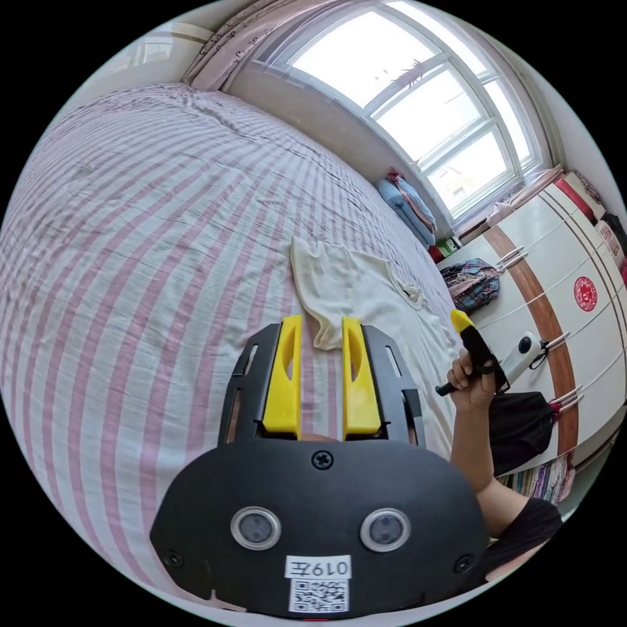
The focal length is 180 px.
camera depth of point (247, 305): 164 mm
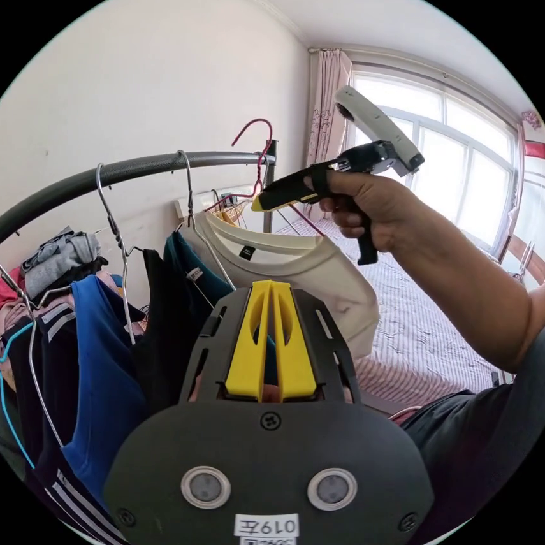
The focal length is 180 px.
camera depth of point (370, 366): 688 mm
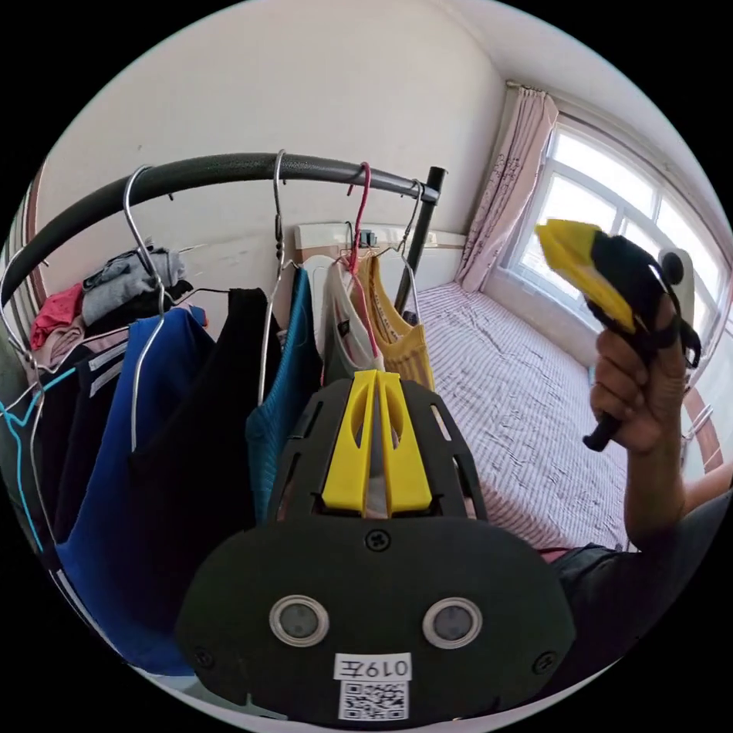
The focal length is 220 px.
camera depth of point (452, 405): 896 mm
